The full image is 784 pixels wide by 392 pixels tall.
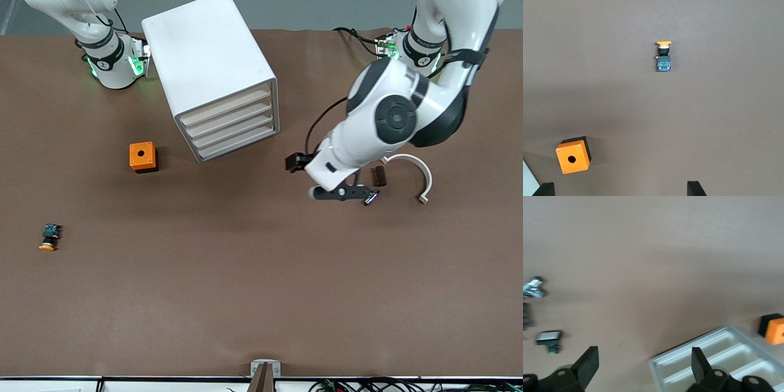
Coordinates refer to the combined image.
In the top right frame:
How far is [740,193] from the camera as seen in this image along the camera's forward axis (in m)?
0.721

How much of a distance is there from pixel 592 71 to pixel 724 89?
37.0 centimetres

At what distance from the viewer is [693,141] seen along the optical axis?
673 mm

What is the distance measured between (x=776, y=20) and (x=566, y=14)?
549mm

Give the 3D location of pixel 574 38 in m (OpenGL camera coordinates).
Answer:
(-0.211, 0.160, -0.587)

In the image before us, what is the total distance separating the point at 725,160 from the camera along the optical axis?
2.274 ft

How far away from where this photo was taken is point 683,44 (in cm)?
61.3

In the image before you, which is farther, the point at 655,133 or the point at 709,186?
the point at 709,186

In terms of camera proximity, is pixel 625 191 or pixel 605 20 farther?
pixel 625 191

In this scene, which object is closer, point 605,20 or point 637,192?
point 605,20

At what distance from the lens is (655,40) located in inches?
23.85

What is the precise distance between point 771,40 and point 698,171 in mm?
424

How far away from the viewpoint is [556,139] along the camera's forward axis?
639mm

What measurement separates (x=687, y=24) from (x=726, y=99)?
9.25 inches

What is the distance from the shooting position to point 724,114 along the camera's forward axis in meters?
0.662

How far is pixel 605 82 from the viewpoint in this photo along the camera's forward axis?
61.7 cm

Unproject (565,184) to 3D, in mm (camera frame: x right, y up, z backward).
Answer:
(-274, -269, -670)
